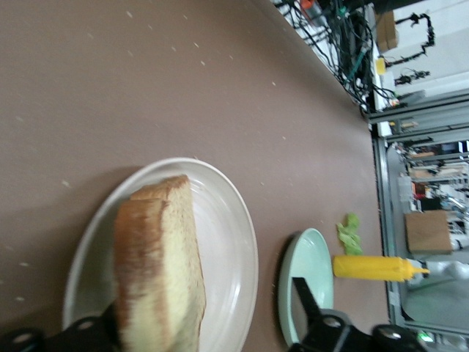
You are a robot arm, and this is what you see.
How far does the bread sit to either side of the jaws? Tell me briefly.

Best guess: 1.9 cm left.

